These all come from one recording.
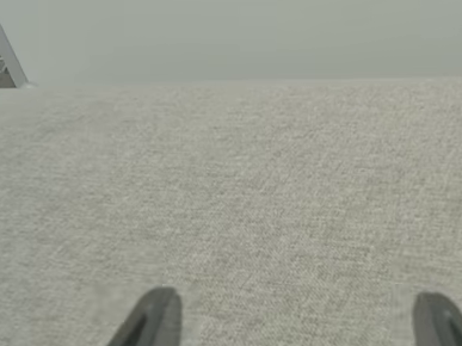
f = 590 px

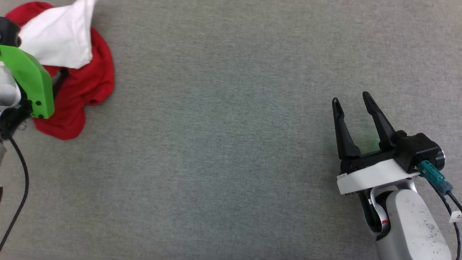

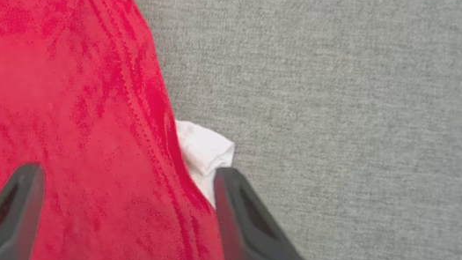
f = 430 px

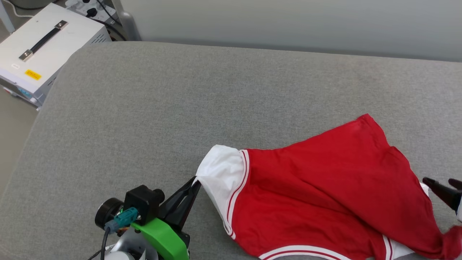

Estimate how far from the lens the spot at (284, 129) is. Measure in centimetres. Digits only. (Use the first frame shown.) 23.6
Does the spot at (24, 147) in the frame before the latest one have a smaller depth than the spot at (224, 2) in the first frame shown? yep
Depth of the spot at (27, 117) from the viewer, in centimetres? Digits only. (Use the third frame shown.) 16.6
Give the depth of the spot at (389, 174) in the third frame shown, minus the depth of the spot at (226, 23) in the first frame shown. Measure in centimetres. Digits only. -35.3
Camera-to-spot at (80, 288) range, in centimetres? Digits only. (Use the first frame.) 17.5
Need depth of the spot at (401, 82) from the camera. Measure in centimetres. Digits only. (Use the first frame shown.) 26.0
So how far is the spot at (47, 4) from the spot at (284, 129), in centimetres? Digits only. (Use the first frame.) 47.9
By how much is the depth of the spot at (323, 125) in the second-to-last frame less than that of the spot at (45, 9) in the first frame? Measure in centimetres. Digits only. 45.9
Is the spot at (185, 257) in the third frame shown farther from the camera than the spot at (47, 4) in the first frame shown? nope
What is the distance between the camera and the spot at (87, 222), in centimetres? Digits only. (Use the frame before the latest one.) 16.9
